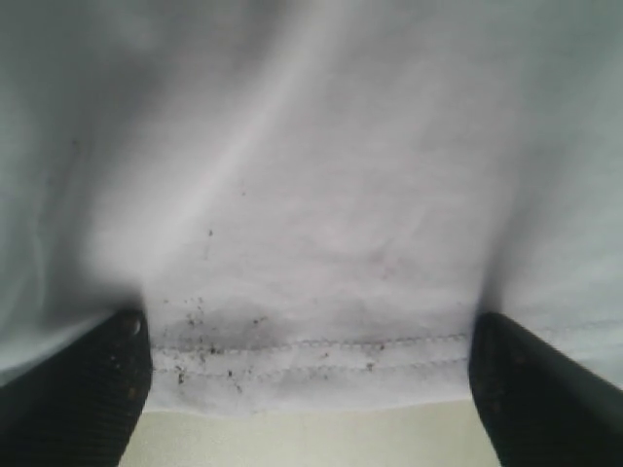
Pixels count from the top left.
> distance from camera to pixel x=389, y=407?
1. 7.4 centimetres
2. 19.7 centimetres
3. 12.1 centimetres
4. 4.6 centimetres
3.
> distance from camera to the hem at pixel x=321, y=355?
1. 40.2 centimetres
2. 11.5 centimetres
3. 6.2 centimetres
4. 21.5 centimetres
2.
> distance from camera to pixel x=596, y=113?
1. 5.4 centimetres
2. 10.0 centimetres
2.
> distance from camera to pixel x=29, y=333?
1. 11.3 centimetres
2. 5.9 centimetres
1.
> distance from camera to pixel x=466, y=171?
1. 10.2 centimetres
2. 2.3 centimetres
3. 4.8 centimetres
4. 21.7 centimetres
1.
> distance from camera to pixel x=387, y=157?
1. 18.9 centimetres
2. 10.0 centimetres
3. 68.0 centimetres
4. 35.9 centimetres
2.
